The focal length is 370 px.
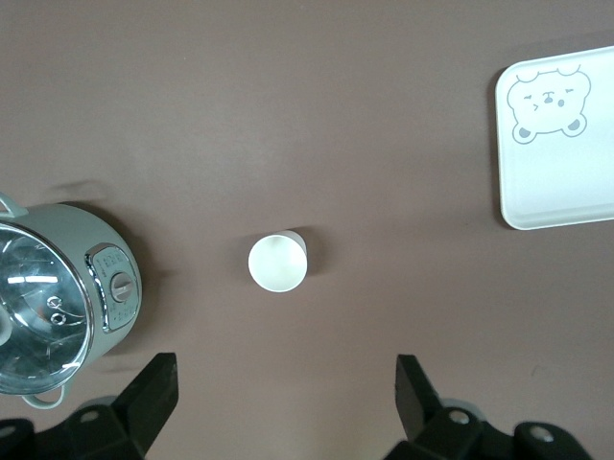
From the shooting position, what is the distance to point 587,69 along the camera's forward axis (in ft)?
1.55

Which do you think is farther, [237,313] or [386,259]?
[237,313]

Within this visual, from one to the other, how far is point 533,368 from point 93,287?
0.64 metres

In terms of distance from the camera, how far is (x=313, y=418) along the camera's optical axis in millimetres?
618

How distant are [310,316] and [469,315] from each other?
241mm

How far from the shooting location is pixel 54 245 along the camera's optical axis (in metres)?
0.45

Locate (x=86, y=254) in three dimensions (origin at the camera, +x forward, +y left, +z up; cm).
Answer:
(47.9, 28.9, -2.6)

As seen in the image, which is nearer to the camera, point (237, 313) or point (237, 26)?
point (237, 26)

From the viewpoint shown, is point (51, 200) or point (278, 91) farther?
point (51, 200)

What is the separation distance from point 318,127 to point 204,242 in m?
0.24

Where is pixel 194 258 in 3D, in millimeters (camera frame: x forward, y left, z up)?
(579, 180, -38)

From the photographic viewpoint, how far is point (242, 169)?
1.784 feet

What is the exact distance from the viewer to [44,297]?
0.51 m

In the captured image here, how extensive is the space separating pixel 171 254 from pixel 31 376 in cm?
24.8

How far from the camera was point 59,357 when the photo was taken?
516mm

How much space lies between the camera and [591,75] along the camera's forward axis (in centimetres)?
47.5

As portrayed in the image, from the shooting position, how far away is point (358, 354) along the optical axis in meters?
0.59
